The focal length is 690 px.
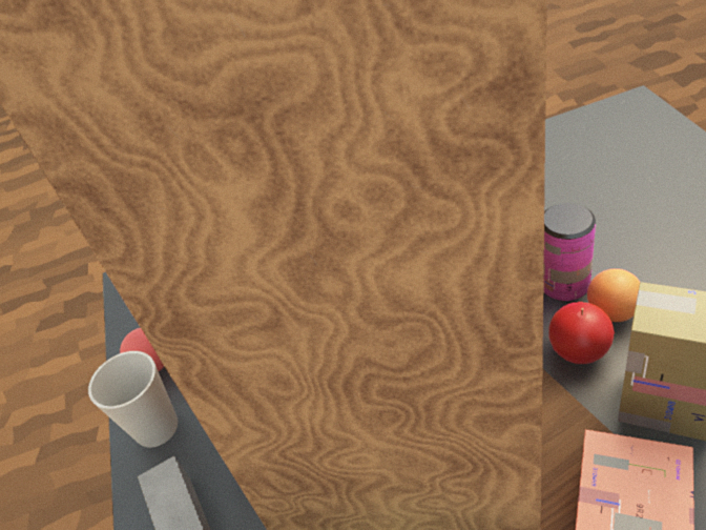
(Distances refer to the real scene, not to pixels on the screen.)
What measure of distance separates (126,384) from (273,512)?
0.327 meters

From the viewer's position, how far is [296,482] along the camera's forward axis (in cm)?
59.2

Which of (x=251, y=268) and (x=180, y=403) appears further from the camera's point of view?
(x=180, y=403)

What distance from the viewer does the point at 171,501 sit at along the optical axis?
76.0 centimetres

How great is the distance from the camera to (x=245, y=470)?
58.6 cm

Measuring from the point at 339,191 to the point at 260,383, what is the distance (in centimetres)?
19.1

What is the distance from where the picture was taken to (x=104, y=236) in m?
0.395

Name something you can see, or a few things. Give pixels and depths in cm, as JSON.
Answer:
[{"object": "can", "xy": [567, 250], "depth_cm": 85.0}, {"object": "box", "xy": [681, 360], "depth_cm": 67.5}, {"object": "cup", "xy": [141, 412], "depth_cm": 81.5}, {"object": "ball", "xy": [615, 293], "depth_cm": 83.9}]

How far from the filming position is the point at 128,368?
0.864 meters

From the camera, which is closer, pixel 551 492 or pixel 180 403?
pixel 551 492

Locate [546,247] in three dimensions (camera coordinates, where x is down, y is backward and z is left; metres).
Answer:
(-0.022, -0.868, -0.244)

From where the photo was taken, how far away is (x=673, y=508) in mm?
644

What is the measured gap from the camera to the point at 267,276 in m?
0.405

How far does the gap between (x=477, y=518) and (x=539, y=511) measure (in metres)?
0.055

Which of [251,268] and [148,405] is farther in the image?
[148,405]

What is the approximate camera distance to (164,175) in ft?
1.172

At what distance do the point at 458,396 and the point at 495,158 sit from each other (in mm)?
203

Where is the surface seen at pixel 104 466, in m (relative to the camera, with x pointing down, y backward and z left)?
(0.537, -1.820, 0.664)
